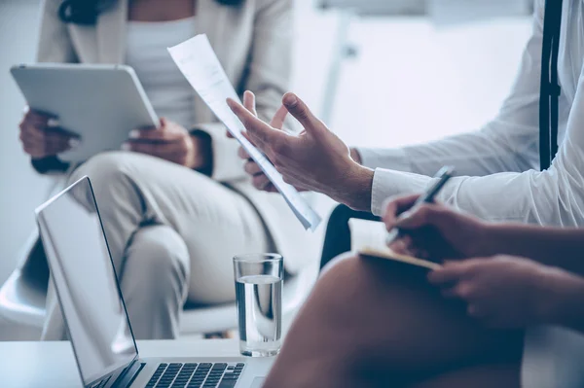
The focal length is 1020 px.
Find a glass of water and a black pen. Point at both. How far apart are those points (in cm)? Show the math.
Glass of water: pixel (259, 302), depth ≈ 134.4 cm
Black pen: pixel (423, 198), depth ≈ 109.2 cm
Gap in the image plane ≈ 23.0 cm
Depth gap = 134.4 - 109.2 = 25.2 cm
Distance = √(gap in the image plane² + depth gap²) = √(23.0² + 25.2²) = 34.1 cm
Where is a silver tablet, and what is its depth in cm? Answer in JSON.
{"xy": [89, 102], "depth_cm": 176.9}
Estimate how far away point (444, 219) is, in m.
1.068
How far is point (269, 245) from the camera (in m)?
1.894
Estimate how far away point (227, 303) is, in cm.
181.5
